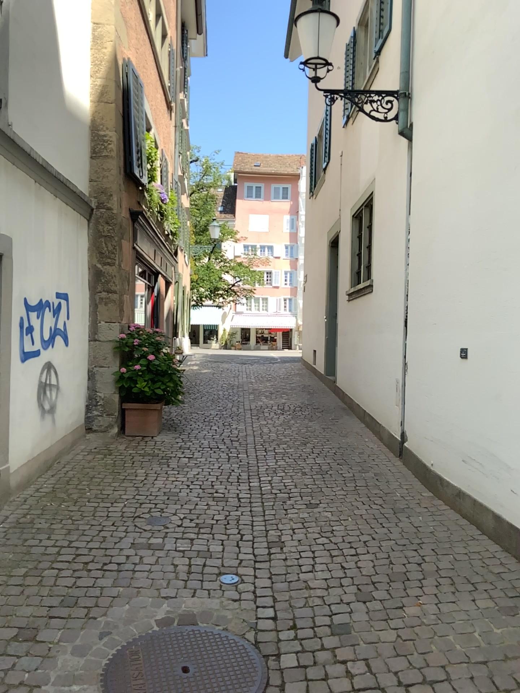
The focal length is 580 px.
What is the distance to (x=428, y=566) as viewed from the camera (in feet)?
11.3

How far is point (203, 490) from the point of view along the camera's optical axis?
16.1 feet

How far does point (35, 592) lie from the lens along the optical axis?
123 inches

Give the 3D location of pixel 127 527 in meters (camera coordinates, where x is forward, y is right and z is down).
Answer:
(4.03, -0.94, 1.28)

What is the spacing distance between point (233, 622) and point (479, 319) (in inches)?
101

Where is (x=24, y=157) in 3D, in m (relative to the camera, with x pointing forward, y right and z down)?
(4.59, -1.88, -1.49)

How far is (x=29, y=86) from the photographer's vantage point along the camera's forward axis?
4.83m

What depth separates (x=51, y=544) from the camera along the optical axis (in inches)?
146

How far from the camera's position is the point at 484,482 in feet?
12.8

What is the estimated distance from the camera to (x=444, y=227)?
4719mm

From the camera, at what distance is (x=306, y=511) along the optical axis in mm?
4414

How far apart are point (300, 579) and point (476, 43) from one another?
153 inches

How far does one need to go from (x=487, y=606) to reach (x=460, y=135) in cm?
332

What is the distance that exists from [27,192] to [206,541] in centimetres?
315

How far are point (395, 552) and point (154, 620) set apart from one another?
5.17 ft

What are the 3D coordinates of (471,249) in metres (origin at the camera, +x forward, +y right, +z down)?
(4.22, 1.54, -0.70)

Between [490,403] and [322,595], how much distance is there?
170 centimetres

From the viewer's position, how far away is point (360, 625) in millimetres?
2869
